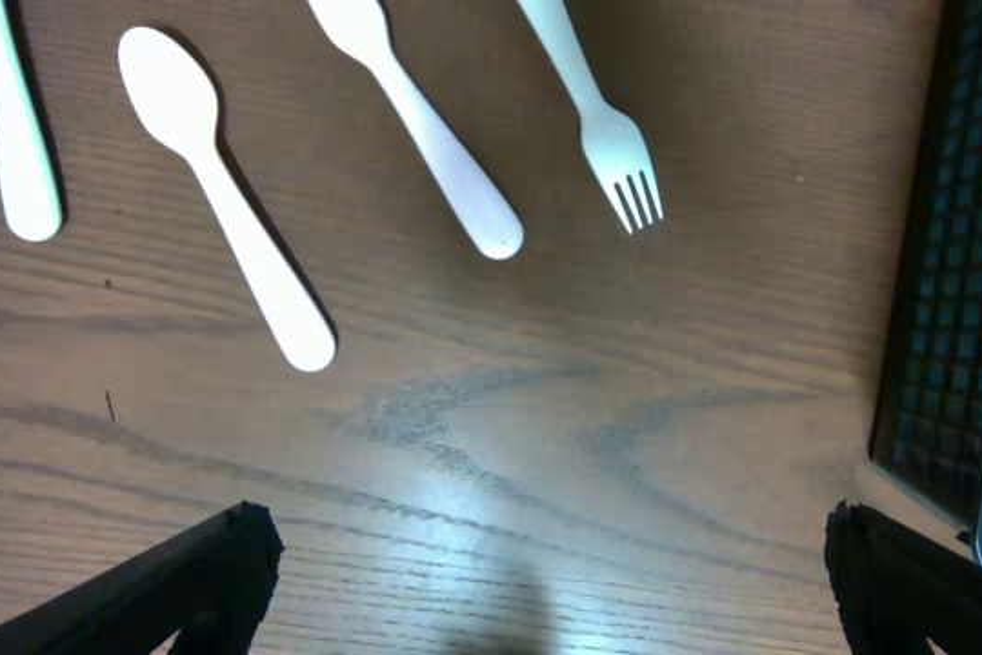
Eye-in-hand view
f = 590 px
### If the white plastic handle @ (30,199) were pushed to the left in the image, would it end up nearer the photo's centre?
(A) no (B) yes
A

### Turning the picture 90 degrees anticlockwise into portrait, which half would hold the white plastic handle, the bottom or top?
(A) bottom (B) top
A

